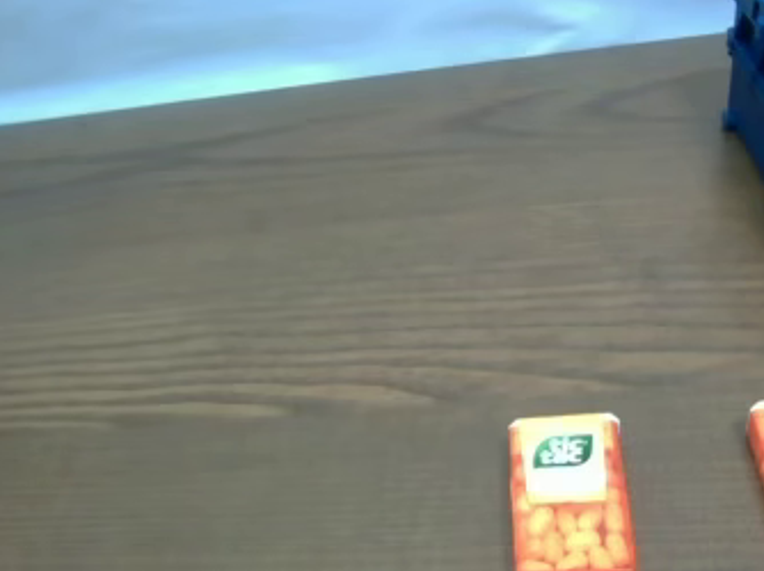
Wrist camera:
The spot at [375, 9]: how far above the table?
4.6 centimeters.
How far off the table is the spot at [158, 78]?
1.9 centimeters.
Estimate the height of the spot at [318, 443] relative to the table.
0.0 centimeters.
